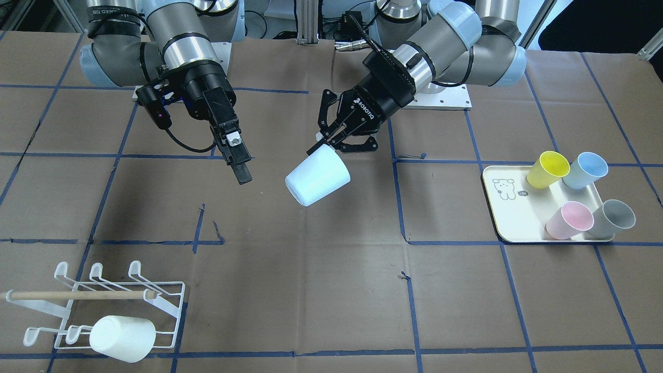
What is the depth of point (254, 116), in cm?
103.4
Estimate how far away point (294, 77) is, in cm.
111.4
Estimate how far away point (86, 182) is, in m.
0.91
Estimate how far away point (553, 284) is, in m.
0.83
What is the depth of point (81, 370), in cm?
70.0
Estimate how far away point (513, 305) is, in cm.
80.4
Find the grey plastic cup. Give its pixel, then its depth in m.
(615, 215), 0.876 m
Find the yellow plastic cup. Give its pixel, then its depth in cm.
(552, 167), 93.8 cm
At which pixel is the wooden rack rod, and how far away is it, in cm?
(145, 293), 60.7 cm
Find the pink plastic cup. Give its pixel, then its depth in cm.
(573, 219), 87.6 cm
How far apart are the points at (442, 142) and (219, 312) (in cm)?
72.8
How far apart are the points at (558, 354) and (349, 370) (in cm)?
44.5
